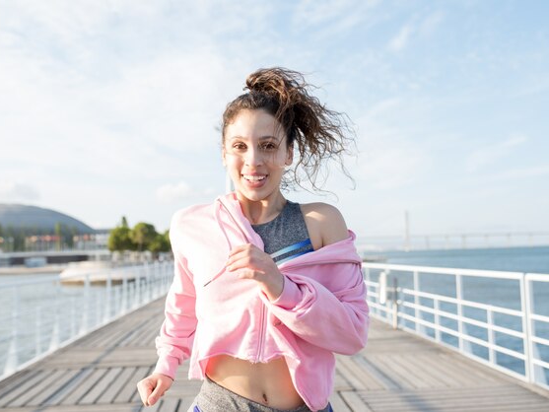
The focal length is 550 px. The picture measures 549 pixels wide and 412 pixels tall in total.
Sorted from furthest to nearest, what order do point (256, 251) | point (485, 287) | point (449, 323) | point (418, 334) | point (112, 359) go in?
1. point (485, 287)
2. point (449, 323)
3. point (418, 334)
4. point (112, 359)
5. point (256, 251)

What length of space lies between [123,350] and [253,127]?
17.5ft

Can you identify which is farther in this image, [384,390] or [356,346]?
[384,390]

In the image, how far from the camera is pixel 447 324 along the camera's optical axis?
17.2 m

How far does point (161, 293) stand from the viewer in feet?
49.7

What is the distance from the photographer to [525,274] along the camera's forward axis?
157 inches

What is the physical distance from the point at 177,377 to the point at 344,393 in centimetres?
139

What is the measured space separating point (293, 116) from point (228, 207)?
9.1 inches

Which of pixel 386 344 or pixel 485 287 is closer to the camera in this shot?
pixel 386 344

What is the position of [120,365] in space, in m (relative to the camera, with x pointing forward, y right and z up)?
(5.01, -1.40, -1.45)

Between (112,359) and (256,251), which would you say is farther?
(112,359)

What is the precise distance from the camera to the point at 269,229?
1.10m

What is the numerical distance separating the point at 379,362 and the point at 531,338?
1.38m

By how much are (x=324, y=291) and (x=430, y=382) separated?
3614 millimetres

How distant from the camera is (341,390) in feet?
13.1

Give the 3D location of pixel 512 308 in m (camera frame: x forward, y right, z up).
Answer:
(26.00, 11.11, -4.77)

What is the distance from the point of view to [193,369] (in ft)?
3.61

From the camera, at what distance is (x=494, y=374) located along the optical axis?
4410 mm

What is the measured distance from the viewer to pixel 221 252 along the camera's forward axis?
1076mm

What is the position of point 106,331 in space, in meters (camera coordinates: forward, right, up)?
(7.54, -2.30, -1.73)

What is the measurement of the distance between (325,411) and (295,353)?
0.20m

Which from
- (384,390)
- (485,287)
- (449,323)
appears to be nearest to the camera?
(384,390)

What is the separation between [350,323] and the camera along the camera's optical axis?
0.99 metres
